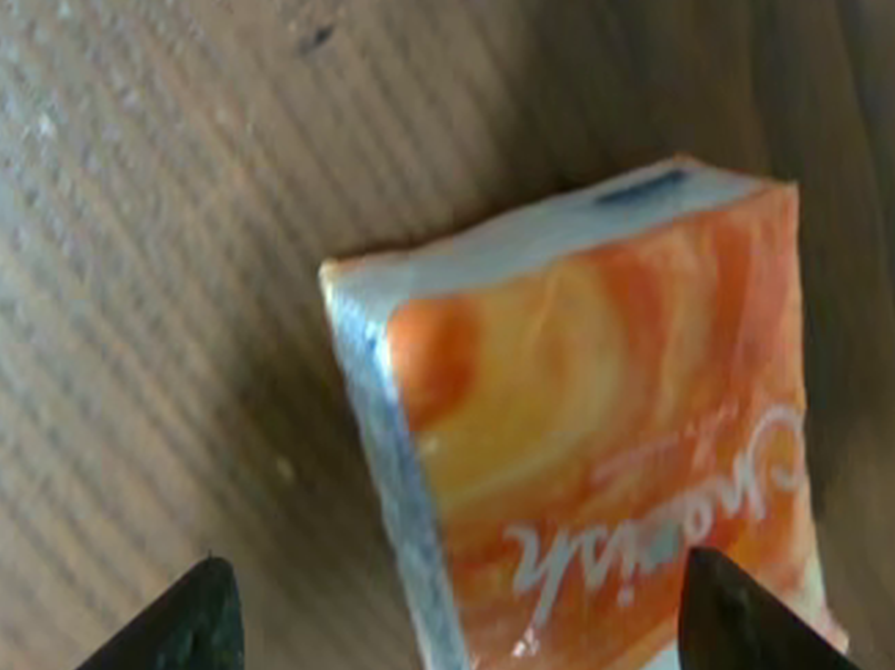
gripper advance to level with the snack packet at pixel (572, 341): 1.0 cm
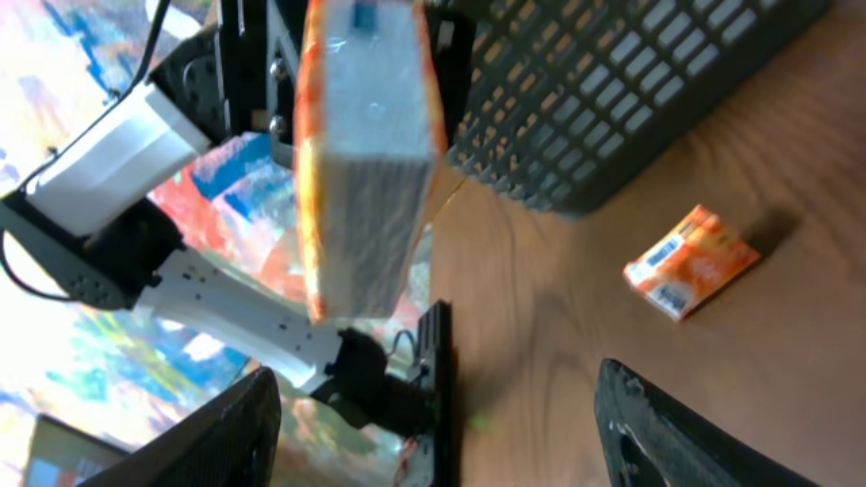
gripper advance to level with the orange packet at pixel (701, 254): 20.7 cm
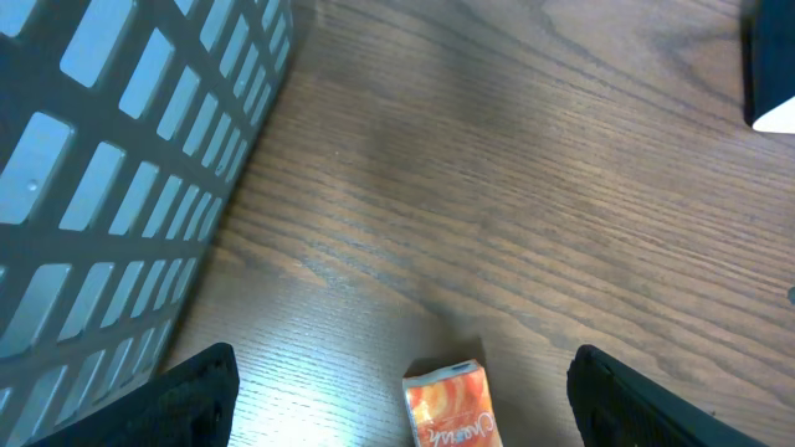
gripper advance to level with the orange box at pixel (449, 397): 10.3 cm
